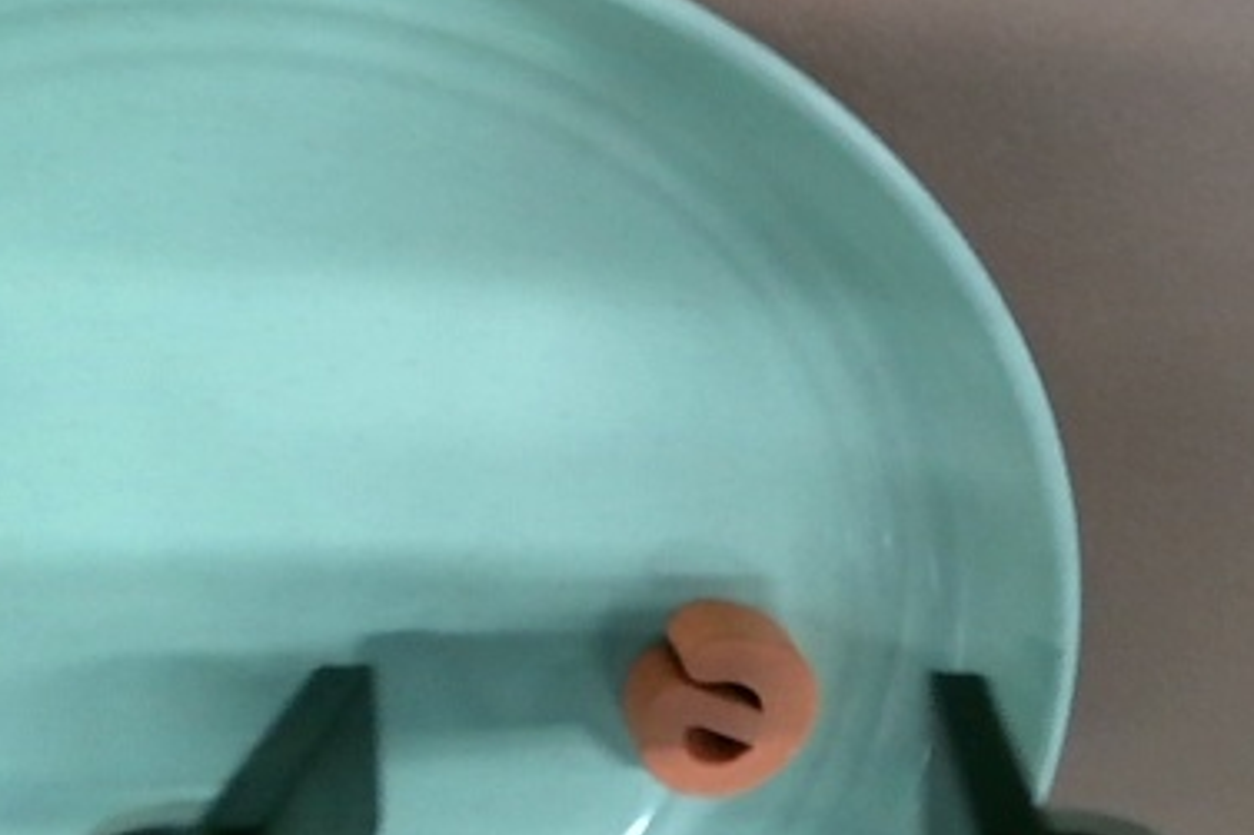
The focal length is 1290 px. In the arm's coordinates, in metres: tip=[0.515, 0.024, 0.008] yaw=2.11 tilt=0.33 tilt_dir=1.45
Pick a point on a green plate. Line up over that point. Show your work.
Green plate: at (221, 281)
Spot straight below the gripper: (650, 706)
Error right in the image ≈ -0.046 m
Error up in the image ≈ 0.062 m
Image right, in the arm's axes = (cos(yaw), sin(yaw)) = (cos(2.11), sin(2.11)) = (-0.513, 0.858)
Image up, in the arm's axes = (-sin(yaw), cos(yaw)) = (-0.858, -0.513)
Move = error right × image right + error up × image up = -0.046 × (-0.513, 0.858) + 0.062 × (-0.858, -0.513) = (-0.030, -0.071) m
Goal = tip + move = (0.515, 0.024) + (-0.030, -0.071) = (0.485, -0.047) m
Length of the move = √((-0.030)² + (-0.071)²) = 0.077 m
Lined up to begin with (within 0.02 m)? 0.077 ≥ 0.02, so no
